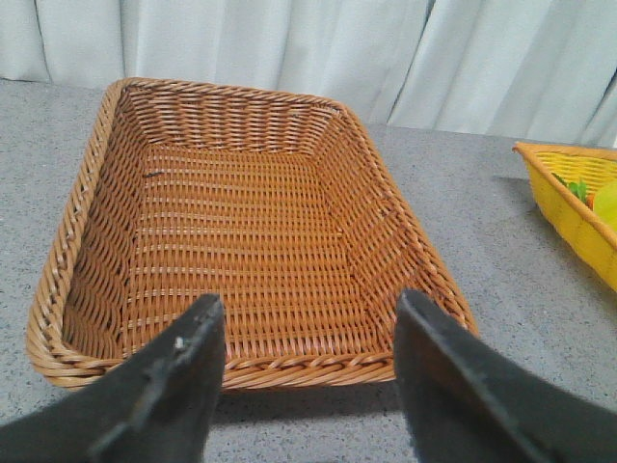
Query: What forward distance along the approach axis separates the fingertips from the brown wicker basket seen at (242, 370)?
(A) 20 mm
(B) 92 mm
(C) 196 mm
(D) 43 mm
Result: B
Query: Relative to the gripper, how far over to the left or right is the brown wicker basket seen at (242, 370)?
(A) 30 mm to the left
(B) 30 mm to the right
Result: A
